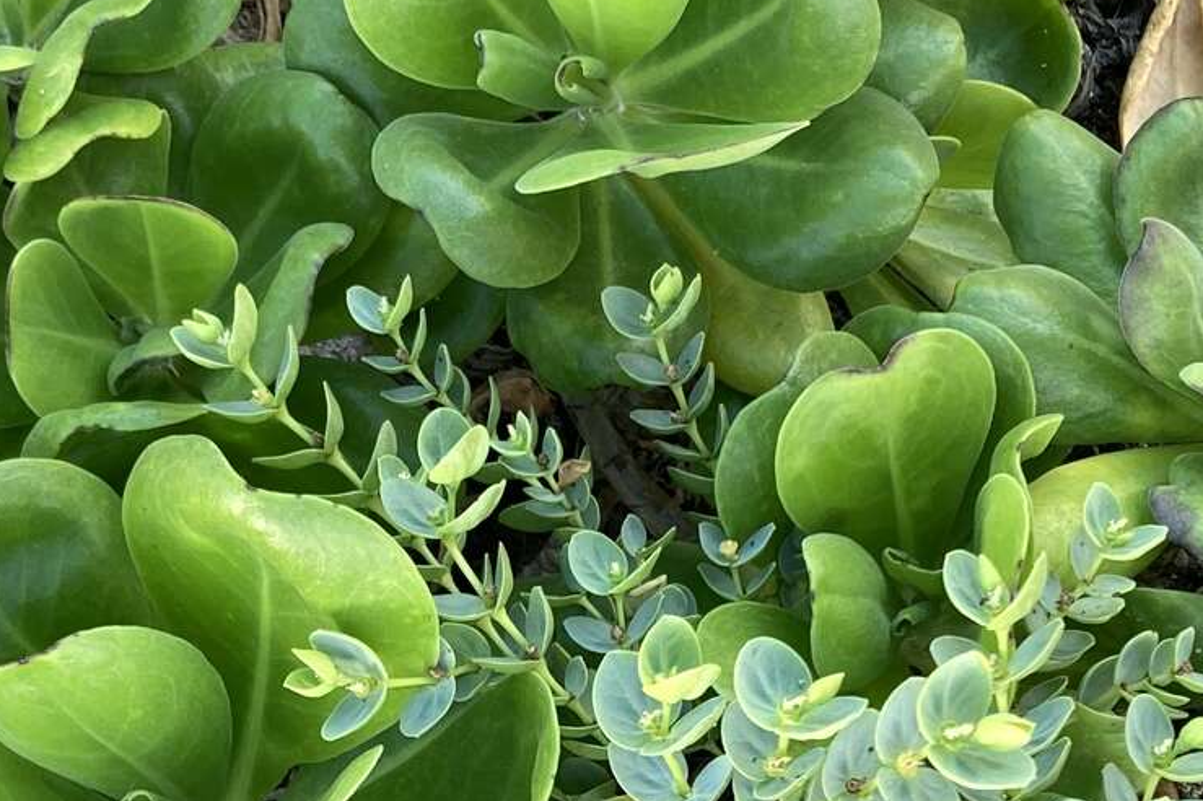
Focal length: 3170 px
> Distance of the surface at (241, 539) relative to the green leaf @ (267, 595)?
approximately 0.4 inches
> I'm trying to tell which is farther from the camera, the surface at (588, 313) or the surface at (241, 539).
the surface at (588, 313)
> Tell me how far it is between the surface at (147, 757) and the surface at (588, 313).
approximately 4.9 inches
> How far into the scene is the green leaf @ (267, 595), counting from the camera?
approximately 18.6 inches
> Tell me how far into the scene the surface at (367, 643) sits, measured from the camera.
approximately 18.4 inches
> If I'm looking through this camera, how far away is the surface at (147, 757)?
approximately 19.0 inches
